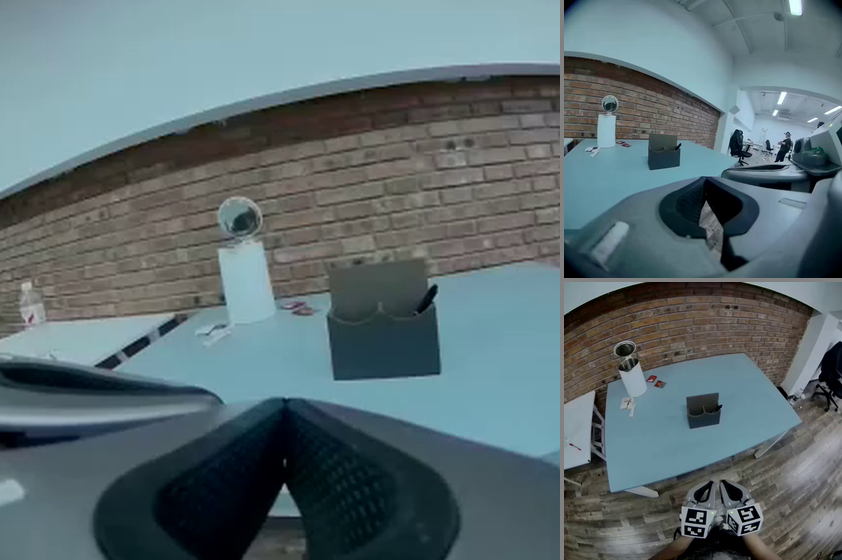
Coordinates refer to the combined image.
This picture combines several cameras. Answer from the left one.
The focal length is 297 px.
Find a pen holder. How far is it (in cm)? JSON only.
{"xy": [385, 318], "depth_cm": 39.9}
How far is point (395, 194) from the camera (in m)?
0.919
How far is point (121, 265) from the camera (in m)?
1.101
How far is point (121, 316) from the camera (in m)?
1.129
